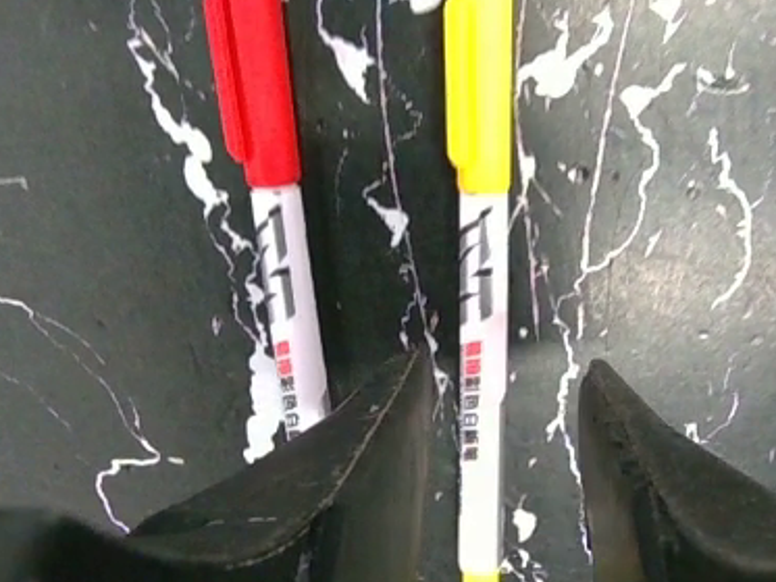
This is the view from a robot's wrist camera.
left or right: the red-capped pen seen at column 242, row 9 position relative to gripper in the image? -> left
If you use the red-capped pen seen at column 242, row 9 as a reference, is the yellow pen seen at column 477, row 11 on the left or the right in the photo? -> right
